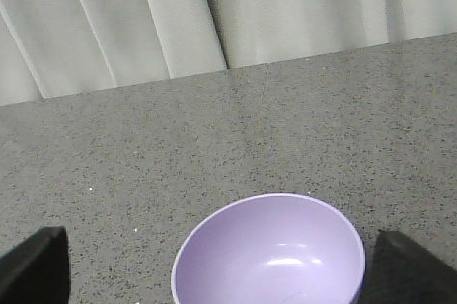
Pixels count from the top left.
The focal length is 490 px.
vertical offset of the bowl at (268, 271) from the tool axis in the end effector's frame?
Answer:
15.8 cm down
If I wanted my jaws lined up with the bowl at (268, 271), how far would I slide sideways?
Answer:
3.8 cm right
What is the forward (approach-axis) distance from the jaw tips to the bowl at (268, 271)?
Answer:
21.6 cm
